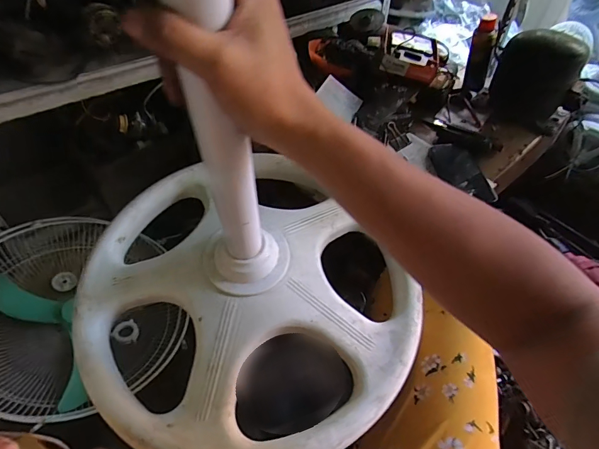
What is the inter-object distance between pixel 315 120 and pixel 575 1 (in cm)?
126.9

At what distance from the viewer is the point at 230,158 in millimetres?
293

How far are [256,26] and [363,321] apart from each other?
1.097 ft

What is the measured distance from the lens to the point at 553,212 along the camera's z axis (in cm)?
97.3

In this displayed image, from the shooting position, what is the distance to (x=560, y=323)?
24.8 cm

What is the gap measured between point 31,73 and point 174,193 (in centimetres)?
48.7

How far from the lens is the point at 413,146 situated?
2.700 feet

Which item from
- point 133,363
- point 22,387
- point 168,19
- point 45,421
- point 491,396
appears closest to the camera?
point 168,19

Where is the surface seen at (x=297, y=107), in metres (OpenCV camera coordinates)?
(-0.001, -0.069, 0.235)

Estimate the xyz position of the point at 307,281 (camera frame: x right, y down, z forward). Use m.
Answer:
(0.009, 0.063, 0.442)

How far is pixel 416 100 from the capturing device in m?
0.923

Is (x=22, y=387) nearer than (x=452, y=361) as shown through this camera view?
No

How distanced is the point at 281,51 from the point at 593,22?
4.002 ft

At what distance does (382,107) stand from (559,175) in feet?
1.463

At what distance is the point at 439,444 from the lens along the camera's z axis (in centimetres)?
43.1

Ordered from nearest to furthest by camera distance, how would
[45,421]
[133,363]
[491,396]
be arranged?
[491,396]
[45,421]
[133,363]

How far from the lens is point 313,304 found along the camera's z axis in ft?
1.432

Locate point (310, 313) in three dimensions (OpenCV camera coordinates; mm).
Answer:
(12, 97, 433)

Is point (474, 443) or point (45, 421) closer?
point (474, 443)

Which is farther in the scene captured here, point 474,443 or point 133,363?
point 133,363

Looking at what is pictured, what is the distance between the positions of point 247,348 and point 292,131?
261 millimetres

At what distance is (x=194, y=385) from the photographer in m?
0.410

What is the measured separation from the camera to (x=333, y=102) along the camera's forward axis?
88.7 cm
